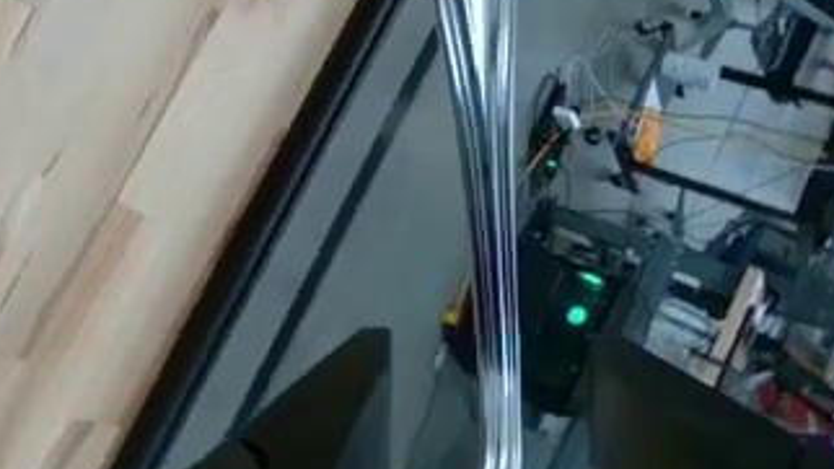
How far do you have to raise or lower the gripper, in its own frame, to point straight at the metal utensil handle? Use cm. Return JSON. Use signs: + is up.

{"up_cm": 4.4}

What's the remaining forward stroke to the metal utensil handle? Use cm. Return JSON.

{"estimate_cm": 2.2}

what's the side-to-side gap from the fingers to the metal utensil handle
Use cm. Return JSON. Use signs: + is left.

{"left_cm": 0.2}

